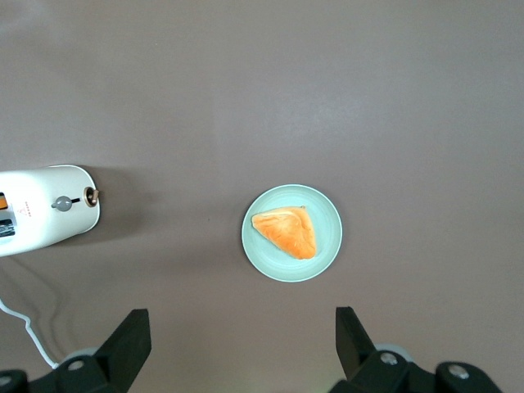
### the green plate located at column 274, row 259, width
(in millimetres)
200 mm.

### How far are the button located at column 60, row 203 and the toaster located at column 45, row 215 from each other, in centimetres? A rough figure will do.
3 cm.

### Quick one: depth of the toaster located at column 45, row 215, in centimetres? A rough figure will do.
48 cm.

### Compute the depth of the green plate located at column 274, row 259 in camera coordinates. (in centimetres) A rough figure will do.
64 cm.

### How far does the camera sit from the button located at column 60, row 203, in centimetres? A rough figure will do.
49 cm.

